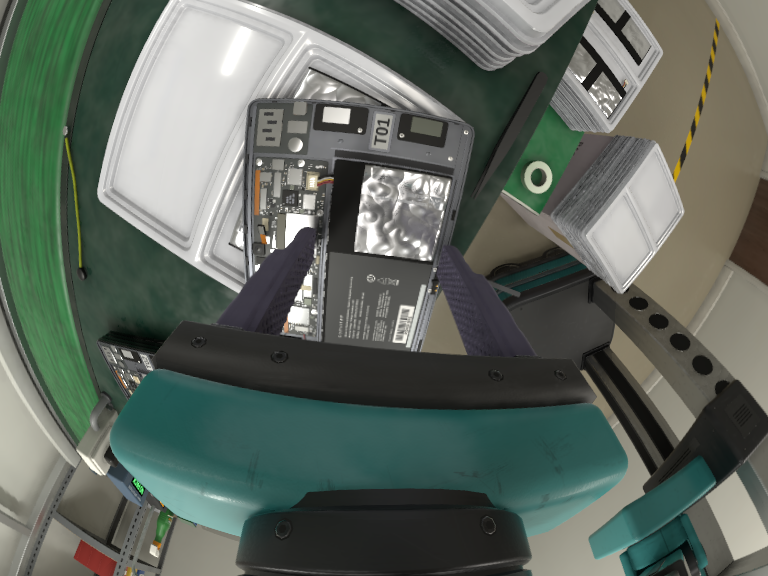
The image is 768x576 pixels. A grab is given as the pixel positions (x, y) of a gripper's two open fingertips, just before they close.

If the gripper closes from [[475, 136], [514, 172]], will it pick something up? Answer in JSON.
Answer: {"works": true}

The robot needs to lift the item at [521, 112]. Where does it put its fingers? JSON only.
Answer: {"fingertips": [[483, 113], [527, 160]]}

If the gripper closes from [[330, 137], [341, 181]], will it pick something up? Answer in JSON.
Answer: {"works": false, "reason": "slips"}

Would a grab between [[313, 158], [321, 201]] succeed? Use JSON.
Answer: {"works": true}

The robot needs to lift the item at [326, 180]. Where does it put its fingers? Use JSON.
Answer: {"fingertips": [[312, 215], [325, 142]]}

